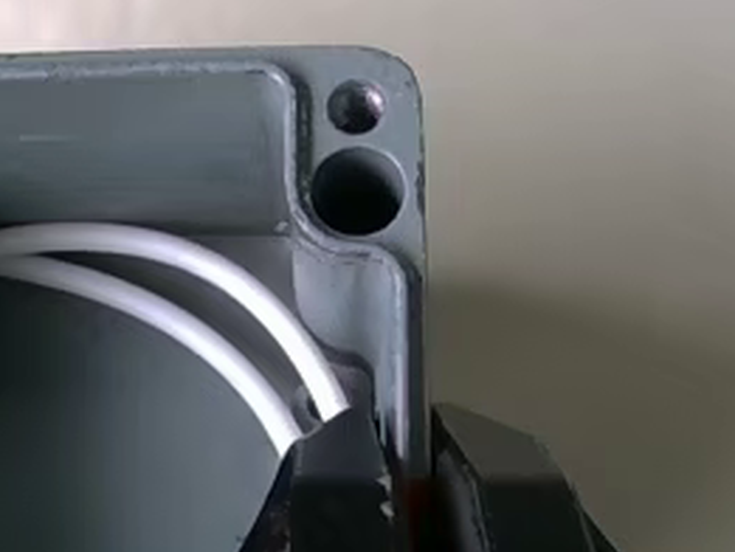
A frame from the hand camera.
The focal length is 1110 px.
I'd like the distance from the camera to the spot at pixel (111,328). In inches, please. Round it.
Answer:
5in
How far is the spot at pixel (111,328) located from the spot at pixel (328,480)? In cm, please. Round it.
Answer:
5cm
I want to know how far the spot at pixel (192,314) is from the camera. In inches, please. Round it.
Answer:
5in
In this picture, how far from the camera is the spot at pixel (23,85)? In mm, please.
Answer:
88mm
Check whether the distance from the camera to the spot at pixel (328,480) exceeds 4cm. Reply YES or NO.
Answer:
YES
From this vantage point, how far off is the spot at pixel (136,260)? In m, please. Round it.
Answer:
0.12m
